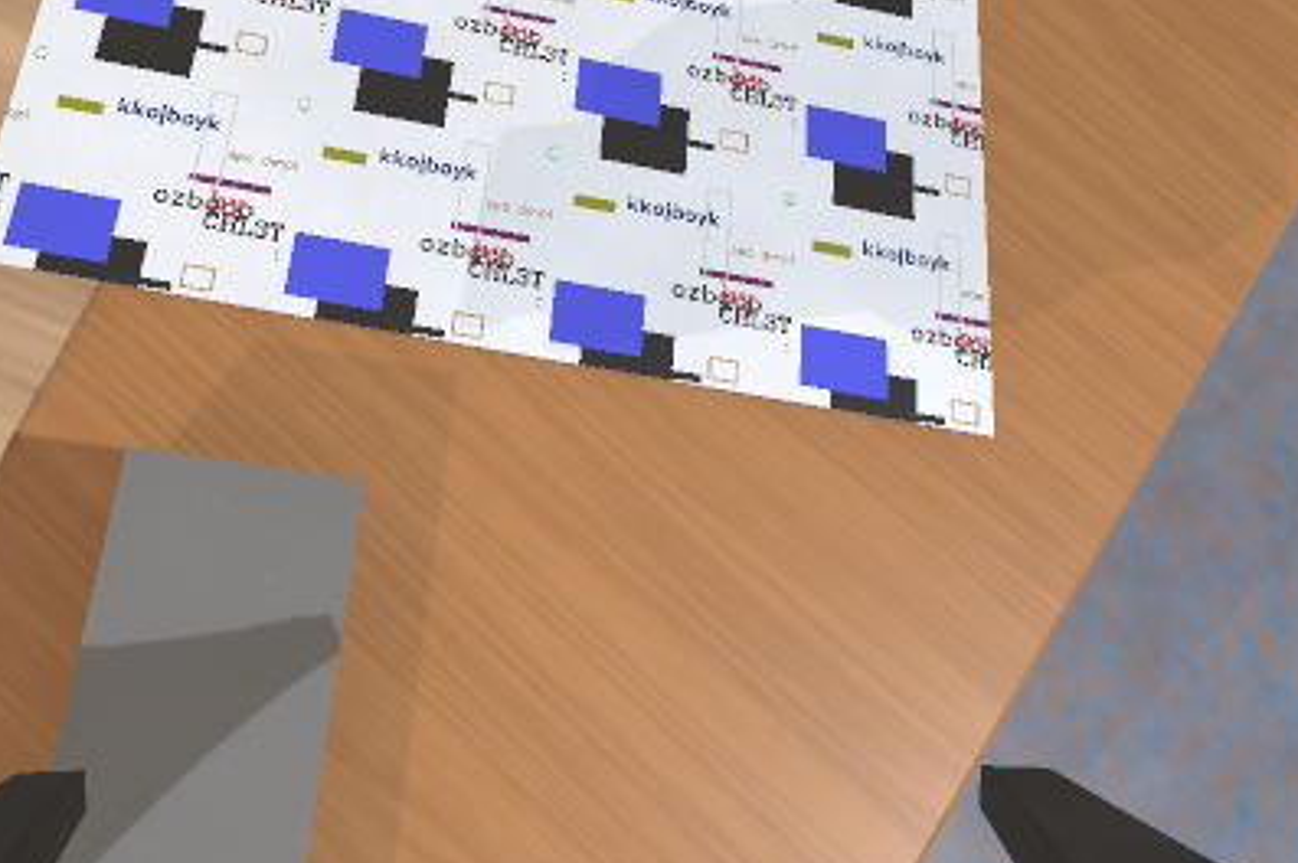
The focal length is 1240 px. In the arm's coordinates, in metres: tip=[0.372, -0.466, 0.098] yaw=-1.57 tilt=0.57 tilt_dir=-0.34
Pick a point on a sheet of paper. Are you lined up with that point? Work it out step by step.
Sheet of paper: at (534, 4)
Spot straight below the gripper: (414, 769)
Error right in the image ≈ 0.023 m
Error up in the image ≈ 0.158 m
Image right, in the arm's axes = (cos(yaw), sin(yaw)) = (cos(-1.57), sin(-1.57)) = (0.001, -1.000)
Image up, in the arm's axes = (-sin(yaw), cos(yaw)) = (1.000, 0.001)
Move = error right × image right + error up × image up = 0.023 × (0.001, -1.000) + 0.158 × (1.000, 0.001) = (0.158, -0.023) m
Target = tip + move = (0.372, -0.466) + (0.158, -0.023) = (0.530, -0.489) m
Length of the move = √(0.158² + (-0.023)²) = 0.160 m
Lined up (within 0.02 m)? 0.160 ≥ 0.02, so no
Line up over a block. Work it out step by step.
Block: at (207, 671)
Spot straight below the gripper: (414, 769)
Error right in the image ≈ -0.036 m
Error up in the image ≈ 0.015 m
Image right, in the arm's axes = (cos(yaw), sin(yaw)) = (cos(-1.57), sin(-1.57)) = (0.001, -1.000)
Image up, in the arm's axes = (-sin(yaw), cos(yaw)) = (1.000, 0.001)
Move = error right × image right + error up × image up = -0.036 × (0.001, -1.000) + 0.015 × (1.000, 0.001) = (0.015, 0.036) m
Target = tip + move = (0.372, -0.466) + (0.015, 0.036) = (0.387, -0.430) m
Length of the move = √(0.015² + 0.036²) = 0.039 m
Lined up before the move (within 0.02 m)? 0.039 ≥ 0.02, so no
